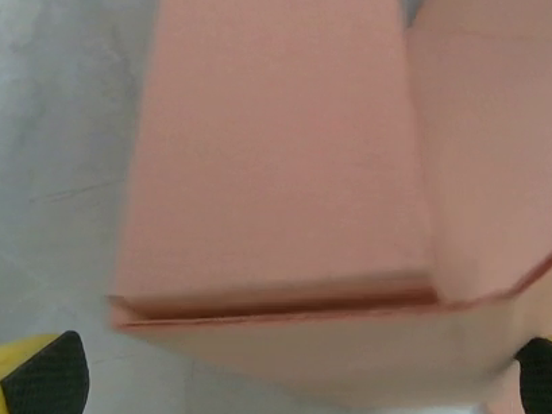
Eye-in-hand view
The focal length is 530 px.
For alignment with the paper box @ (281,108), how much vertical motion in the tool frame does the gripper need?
4.7 cm up.
